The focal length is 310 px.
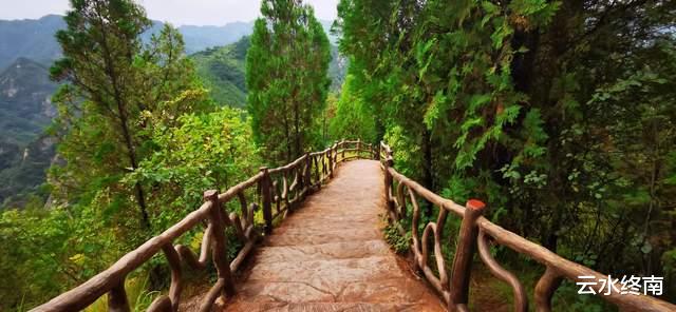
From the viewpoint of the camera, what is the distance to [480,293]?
3176 millimetres

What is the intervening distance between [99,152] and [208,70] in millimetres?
65577

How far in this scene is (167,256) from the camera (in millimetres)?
2373

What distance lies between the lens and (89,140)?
11.1 m

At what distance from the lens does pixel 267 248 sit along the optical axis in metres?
4.55

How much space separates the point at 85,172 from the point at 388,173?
1264cm

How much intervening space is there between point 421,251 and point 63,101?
11103 millimetres

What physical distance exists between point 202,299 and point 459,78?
3.68 metres

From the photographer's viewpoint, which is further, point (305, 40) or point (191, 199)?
point (305, 40)

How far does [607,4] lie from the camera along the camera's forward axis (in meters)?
2.89

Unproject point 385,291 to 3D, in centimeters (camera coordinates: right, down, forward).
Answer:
(47, 137, 314)

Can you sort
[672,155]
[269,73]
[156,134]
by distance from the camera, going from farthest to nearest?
[269,73]
[156,134]
[672,155]

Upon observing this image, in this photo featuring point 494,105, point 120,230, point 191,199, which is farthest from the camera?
point 120,230

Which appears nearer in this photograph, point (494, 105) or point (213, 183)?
point (494, 105)

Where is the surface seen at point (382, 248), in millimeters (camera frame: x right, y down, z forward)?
(635, 1308, 4414)

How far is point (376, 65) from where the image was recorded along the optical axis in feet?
16.2

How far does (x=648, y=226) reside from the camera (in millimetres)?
2551

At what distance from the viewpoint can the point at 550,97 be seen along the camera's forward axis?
308 cm

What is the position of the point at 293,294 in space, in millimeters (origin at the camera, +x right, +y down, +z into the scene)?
(-448, 1386, 3111)

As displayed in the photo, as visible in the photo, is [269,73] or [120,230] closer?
[120,230]

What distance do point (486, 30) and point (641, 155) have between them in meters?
1.77

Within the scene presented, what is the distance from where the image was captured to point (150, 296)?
417 cm

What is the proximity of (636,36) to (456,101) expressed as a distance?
5.22 ft
